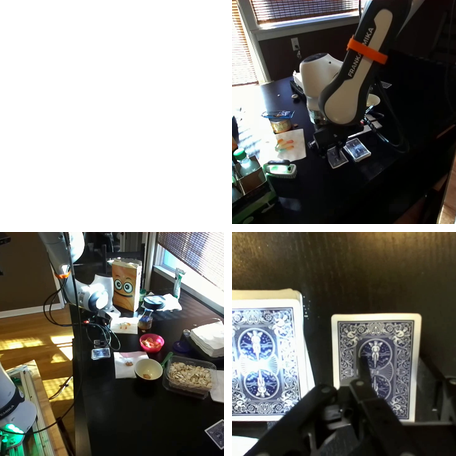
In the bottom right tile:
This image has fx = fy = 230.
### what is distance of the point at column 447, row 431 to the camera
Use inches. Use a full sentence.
In this image, the depth of the point at column 447, row 431 is roughly 3.5 in.

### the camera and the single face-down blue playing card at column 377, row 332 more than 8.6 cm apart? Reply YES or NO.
YES

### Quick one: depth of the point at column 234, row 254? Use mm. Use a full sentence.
Relative to the camera, the point at column 234, row 254 sits at a depth of 155 mm.

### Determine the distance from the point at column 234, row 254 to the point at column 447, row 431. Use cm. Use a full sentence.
A string stretched from the point at column 234, row 254 to the point at column 447, row 431 would measure 16.1 cm.

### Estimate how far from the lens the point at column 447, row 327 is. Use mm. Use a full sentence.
The camera sees the point at column 447, row 327 at a depth of 163 mm.

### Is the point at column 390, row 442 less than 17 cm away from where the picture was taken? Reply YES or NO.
YES

